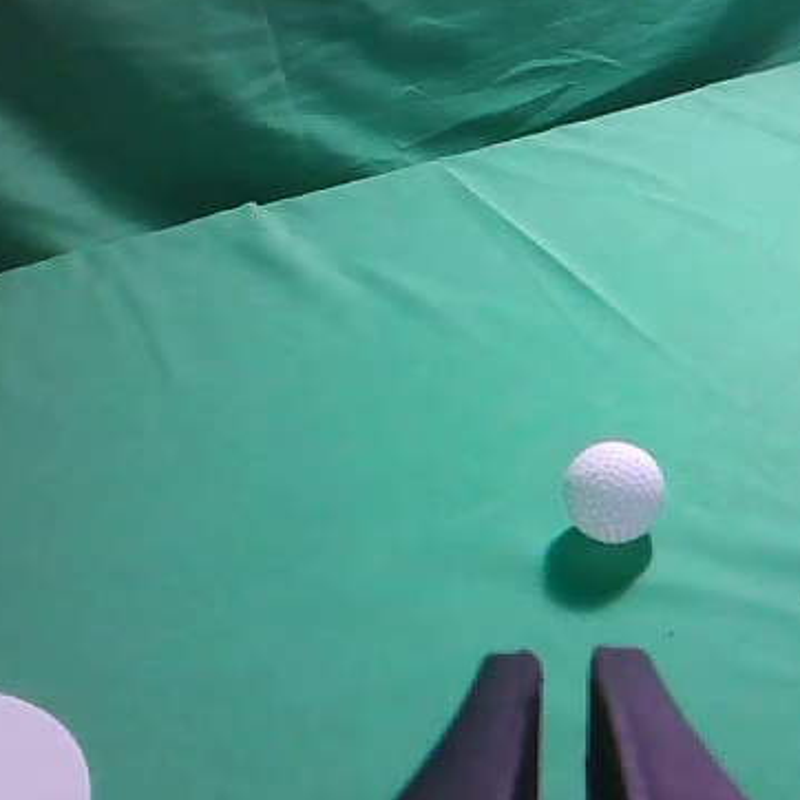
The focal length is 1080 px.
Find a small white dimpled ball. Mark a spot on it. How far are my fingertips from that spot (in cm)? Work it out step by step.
Where the fingertips would meet: pixel (570, 733), depth ≈ 12.0 cm
Small white dimpled ball: pixel (617, 478), depth ≈ 40.7 cm
Ahead = object depth − fingertip depth = 40.7 − 12.0 = 28.7 cm
Right of the fingertips ≈ 2.3 cm
Down from the fingertips ≈ -2.0 cm
Distance = √(ahead² + right² + down²) = √(28.7² + 2.3² + (-2.0)²) = 28.9 cm
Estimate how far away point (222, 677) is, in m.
0.387
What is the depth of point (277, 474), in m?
0.481
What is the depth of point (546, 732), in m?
0.359
